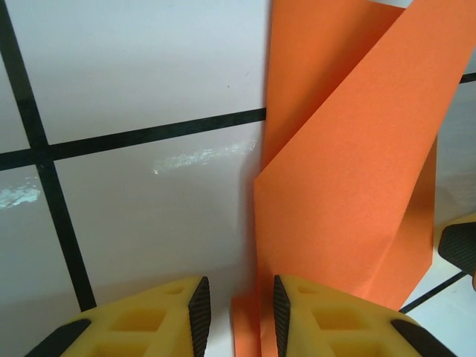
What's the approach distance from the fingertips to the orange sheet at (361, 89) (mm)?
39 millimetres
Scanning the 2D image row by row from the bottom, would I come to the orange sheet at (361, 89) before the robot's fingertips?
no
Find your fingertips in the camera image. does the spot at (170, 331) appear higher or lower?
lower
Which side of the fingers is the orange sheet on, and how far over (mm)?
right: 43 millimetres
